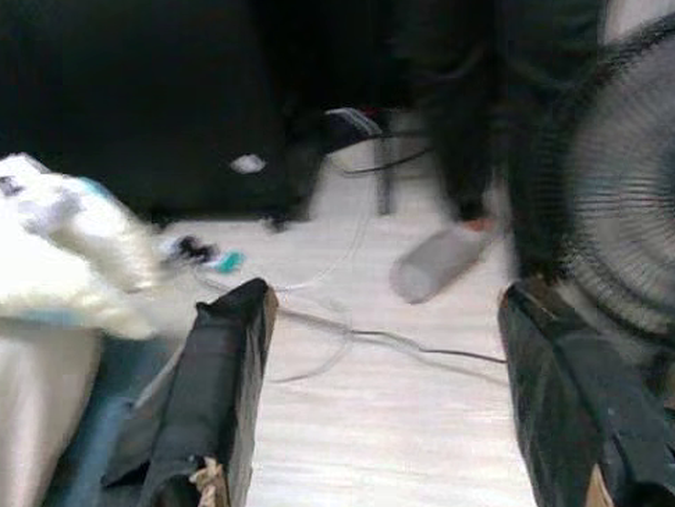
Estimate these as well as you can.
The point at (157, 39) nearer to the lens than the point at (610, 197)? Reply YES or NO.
NO

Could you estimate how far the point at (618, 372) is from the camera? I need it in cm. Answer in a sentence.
The camera is 7.1 cm from the point at (618, 372).

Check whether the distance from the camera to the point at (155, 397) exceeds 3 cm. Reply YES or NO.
YES

